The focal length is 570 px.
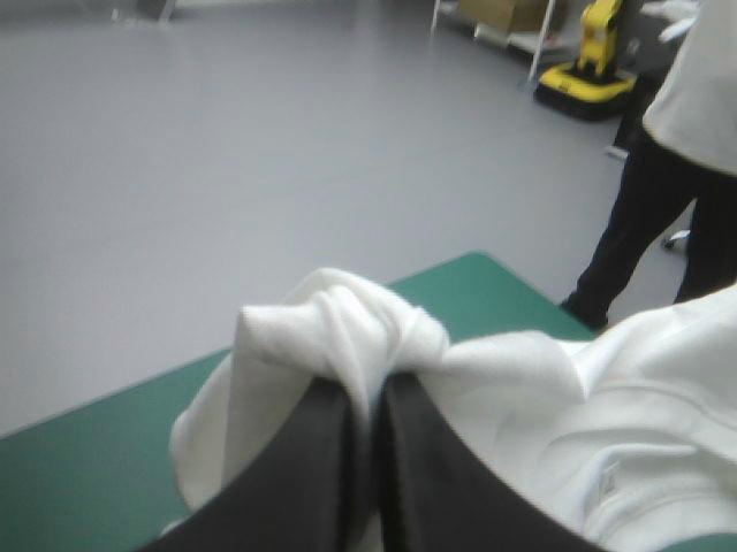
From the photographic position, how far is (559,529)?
0.205 ft

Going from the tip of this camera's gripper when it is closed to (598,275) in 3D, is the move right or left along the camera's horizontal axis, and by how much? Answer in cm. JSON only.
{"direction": "right", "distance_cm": 60.5}

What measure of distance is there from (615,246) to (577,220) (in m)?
0.934

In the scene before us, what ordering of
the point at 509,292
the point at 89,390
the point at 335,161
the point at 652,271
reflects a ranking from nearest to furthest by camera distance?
the point at 509,292 → the point at 89,390 → the point at 652,271 → the point at 335,161

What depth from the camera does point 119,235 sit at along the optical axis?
2.039m

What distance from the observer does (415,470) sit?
0.076m

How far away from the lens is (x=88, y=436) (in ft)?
2.377

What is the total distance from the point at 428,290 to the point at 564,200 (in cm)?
162.1

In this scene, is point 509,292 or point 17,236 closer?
point 509,292

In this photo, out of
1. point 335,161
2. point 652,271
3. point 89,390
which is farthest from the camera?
point 335,161

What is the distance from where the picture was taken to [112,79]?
3230 millimetres

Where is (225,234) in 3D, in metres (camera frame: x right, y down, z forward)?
(-0.506, -0.050, 2.083)

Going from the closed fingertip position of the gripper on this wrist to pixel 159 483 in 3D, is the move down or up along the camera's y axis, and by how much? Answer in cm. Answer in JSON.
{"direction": "down", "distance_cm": 24.7}

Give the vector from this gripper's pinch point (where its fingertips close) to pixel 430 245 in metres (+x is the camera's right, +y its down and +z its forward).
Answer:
(0.243, -0.040, 1.974)

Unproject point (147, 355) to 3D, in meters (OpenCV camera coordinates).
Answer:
(-0.595, 0.300, 1.582)

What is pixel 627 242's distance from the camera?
1.367 m

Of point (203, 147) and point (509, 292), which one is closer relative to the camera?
point (509, 292)

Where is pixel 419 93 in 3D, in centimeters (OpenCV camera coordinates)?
(33.1, -91.4, 337.3)

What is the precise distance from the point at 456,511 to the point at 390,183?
7.954 ft

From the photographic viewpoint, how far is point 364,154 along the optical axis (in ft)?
8.797

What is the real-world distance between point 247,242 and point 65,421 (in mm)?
1333

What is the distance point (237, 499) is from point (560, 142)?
121.09 inches

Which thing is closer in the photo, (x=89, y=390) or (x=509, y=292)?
(x=509, y=292)

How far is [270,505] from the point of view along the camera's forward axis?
0.067m

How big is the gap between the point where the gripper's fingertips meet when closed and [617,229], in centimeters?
139.3

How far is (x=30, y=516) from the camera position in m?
0.635

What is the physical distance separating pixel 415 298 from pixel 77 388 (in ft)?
3.292
